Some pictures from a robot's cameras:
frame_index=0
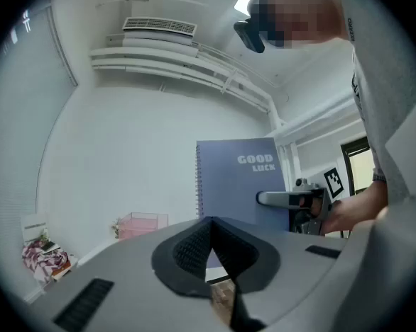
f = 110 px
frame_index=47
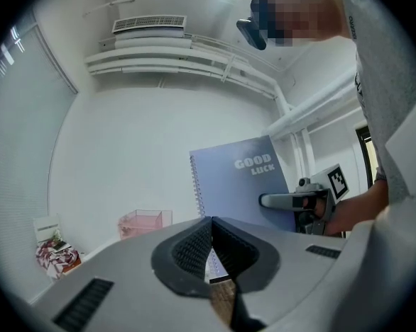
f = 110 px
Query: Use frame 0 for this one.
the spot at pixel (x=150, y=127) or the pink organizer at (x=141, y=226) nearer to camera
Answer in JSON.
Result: {"estimate": "pink organizer at (x=141, y=226)"}
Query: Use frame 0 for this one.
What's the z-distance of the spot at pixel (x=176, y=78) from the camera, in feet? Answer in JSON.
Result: {"estimate_ft": 5}
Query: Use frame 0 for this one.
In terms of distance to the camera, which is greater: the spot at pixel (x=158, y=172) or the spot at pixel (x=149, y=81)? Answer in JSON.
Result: {"estimate": "spot at pixel (x=149, y=81)"}
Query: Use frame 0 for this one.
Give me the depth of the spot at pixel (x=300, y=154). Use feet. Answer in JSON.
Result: {"estimate_ft": 4}
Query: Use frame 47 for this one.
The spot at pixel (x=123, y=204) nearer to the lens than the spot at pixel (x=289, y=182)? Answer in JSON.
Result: {"estimate": true}
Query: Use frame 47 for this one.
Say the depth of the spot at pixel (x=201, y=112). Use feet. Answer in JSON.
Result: {"estimate_ft": 4}
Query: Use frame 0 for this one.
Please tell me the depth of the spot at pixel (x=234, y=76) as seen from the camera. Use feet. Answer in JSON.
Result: {"estimate_ft": 4}
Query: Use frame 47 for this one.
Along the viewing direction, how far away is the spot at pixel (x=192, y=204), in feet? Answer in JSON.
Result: {"estimate_ft": 3}
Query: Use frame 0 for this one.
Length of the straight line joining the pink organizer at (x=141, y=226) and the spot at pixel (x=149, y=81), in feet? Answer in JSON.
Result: {"estimate_ft": 7}
